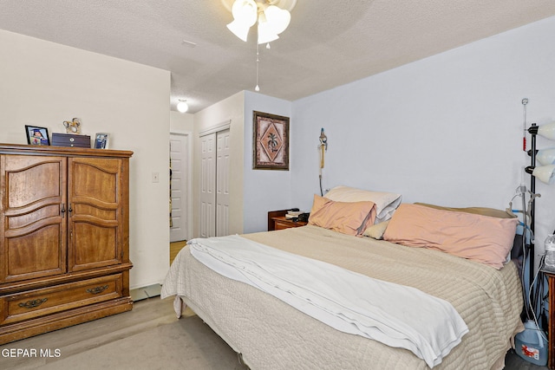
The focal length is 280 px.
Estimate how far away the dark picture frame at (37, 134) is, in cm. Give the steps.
Opposite edges: (26, 134), (49, 134)
Actual span: about 19.7 cm
Span in pixels = 49 - 26 = 23 px
Depth = focal length * actual span / span in pixels = 280 * 19.7 / 23 = 239.8 cm
